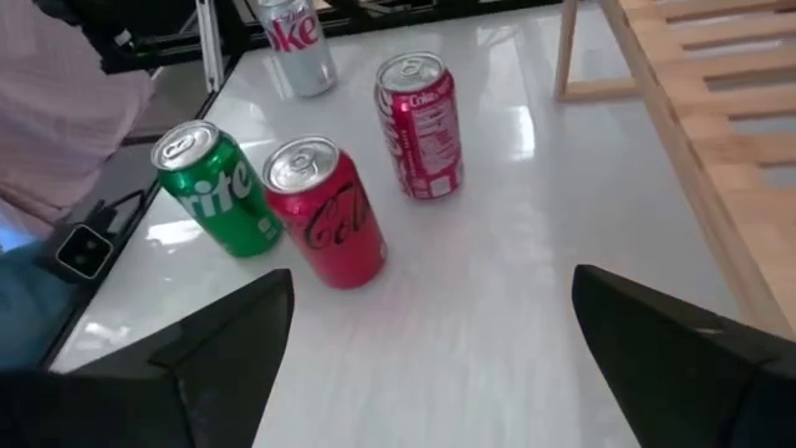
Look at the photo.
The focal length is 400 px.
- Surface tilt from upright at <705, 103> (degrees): 89
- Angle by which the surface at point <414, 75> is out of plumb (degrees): 85
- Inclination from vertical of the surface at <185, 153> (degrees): 84
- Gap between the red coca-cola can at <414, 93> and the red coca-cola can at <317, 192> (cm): 5.7
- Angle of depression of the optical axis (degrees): 50
